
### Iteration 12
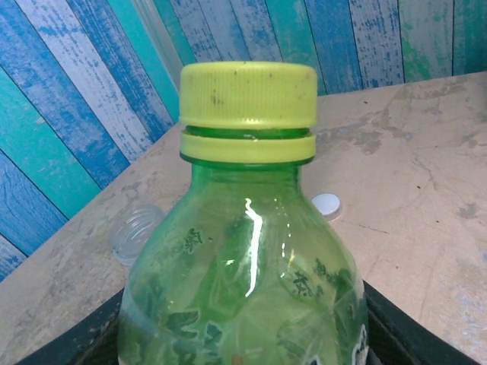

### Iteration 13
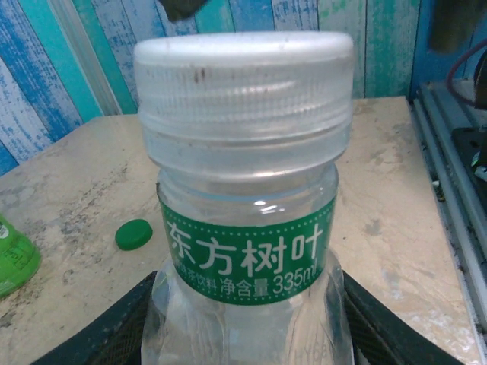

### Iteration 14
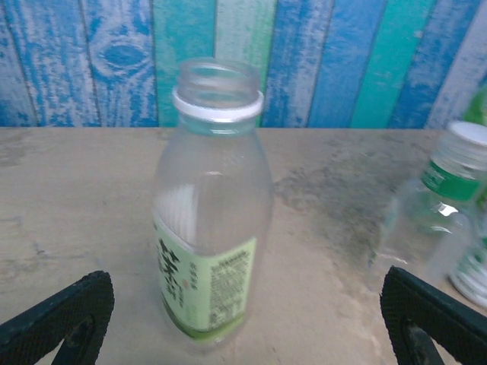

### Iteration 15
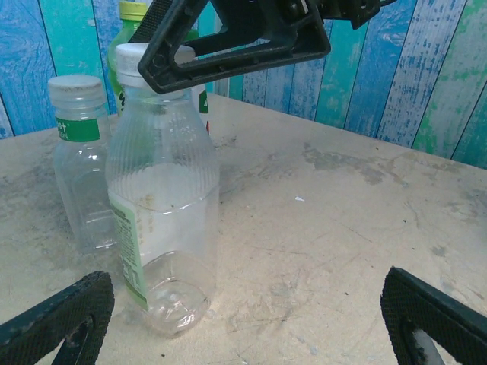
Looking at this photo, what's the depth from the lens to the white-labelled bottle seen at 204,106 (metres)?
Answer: 0.302 m
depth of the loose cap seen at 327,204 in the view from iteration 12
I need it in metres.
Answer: 0.352 m
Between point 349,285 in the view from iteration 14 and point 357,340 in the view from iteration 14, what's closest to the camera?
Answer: Point 357,340 in the view from iteration 14
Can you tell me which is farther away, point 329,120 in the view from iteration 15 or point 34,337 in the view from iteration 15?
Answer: Point 329,120 in the view from iteration 15
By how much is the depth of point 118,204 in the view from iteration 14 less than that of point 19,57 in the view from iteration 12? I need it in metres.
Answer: 0.199 m
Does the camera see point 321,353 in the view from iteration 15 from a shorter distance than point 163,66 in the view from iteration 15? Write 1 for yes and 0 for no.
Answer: 0
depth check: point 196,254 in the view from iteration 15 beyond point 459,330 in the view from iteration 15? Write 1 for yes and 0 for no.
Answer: 1
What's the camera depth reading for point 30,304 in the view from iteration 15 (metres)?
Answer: 0.239 m
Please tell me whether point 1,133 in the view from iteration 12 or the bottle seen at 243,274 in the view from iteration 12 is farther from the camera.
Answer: Point 1,133 in the view from iteration 12
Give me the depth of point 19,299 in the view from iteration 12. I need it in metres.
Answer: 0.439 m
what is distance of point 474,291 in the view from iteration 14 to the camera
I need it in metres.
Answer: 0.275 m
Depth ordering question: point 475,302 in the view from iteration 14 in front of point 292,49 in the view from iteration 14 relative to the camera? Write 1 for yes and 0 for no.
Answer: 1
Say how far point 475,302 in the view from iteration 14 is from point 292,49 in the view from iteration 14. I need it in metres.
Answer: 0.434 m
